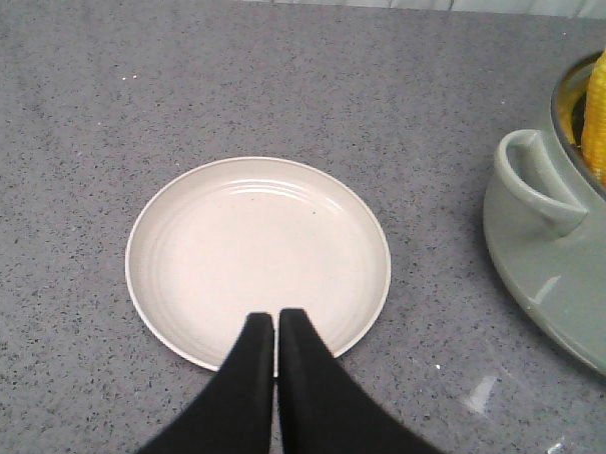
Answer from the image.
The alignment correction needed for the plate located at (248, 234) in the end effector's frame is 0.015 m to the left and 0.088 m down.
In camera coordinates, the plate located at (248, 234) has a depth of 0.403 m.
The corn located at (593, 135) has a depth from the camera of 0.297 m.
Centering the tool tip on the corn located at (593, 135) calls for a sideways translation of 0.193 m to the right.
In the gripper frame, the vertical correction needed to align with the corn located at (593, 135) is 0.009 m up.
